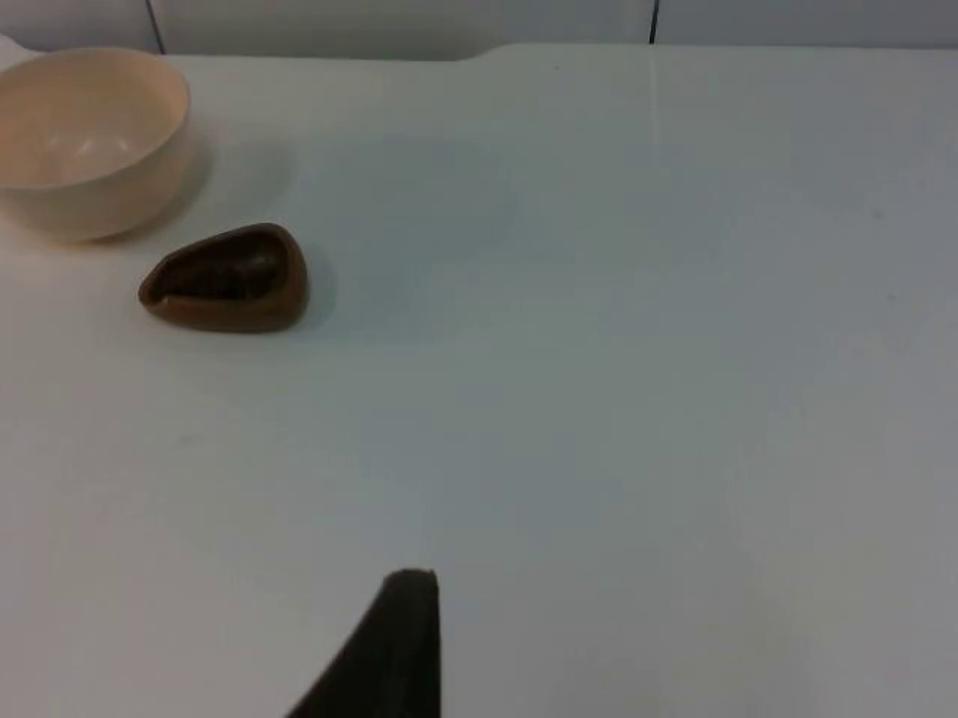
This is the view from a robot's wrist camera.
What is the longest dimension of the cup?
about 9.2 cm

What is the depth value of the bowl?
about 62.6 cm

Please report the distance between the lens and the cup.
about 53.4 cm

